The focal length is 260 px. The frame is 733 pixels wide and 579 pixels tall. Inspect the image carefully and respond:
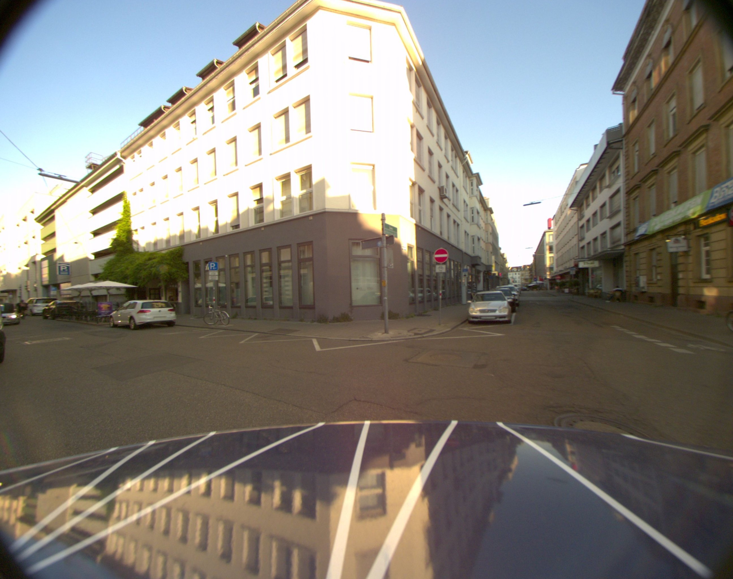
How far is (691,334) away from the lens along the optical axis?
8246 mm

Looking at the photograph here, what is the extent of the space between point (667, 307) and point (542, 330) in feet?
38.3

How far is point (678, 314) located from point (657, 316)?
0.99 meters

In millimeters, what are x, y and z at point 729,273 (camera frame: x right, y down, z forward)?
(14107, -735, 10048)

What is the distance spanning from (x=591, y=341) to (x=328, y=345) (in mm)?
7754

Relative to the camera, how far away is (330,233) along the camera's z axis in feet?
38.4

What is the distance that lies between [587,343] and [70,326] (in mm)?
26447

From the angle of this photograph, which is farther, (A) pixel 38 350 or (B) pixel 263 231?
(B) pixel 263 231

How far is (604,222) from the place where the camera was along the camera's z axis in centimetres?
2496

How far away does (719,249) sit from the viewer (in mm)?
10433

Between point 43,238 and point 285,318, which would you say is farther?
point 43,238

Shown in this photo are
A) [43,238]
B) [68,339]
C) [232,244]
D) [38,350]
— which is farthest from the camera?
[43,238]

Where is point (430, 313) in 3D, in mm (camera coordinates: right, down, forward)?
(3874, 1300, 15867)

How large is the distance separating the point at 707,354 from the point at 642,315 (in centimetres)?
892

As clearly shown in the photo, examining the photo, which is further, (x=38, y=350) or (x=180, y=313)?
(x=180, y=313)

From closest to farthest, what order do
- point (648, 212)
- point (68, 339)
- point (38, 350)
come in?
point (38, 350) → point (68, 339) → point (648, 212)

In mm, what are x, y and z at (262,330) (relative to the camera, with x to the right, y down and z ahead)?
(-4750, 1696, 11527)

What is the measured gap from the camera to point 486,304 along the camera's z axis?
11.7m

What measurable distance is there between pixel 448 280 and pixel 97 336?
20908 mm

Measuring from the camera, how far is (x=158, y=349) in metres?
8.15

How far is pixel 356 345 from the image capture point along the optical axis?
8.17 m

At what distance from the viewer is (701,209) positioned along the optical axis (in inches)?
434

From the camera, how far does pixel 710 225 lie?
10760 mm
